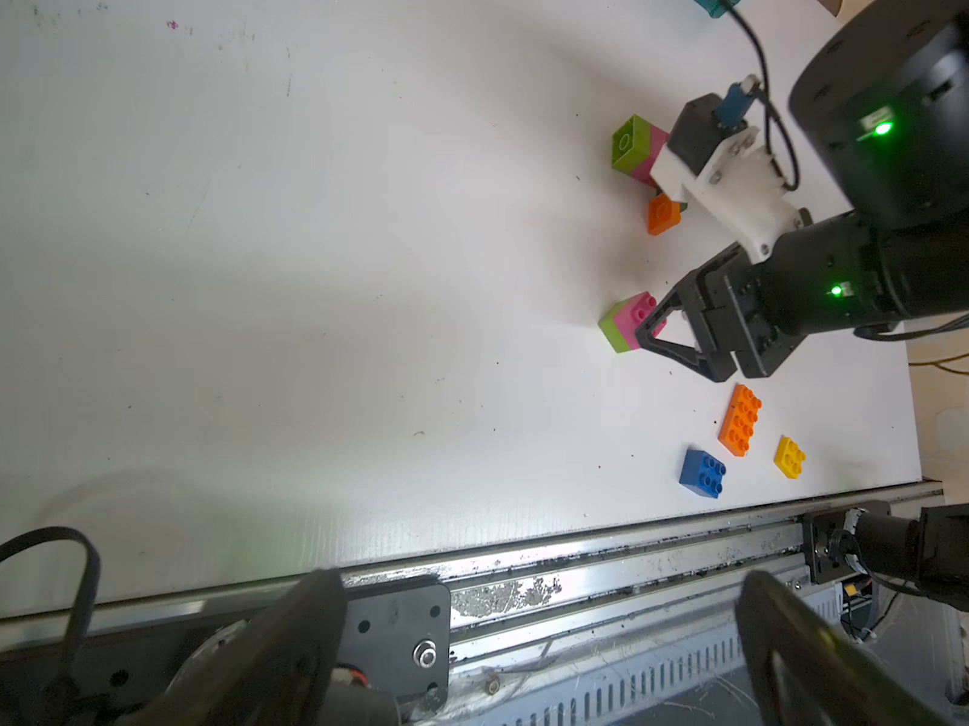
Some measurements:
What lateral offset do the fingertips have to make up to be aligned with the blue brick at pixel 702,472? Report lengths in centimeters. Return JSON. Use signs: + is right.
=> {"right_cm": 14.6}
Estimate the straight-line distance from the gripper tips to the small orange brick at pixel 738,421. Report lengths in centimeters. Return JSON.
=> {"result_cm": 36.9}
